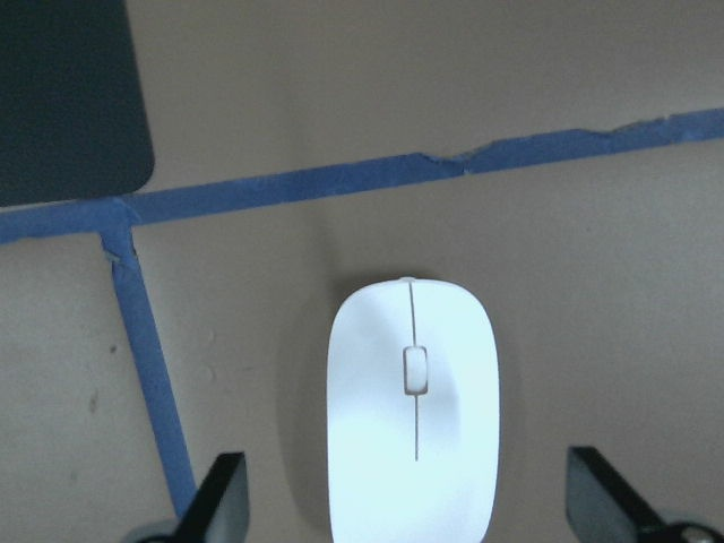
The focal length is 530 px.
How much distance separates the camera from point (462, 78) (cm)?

about 17 cm

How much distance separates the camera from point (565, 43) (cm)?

about 17 cm

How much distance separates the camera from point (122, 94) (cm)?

about 16 cm

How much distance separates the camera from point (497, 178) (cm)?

about 18 cm

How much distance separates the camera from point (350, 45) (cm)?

about 16 cm

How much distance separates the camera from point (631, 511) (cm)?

about 11 cm

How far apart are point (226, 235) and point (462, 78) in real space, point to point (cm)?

about 9 cm

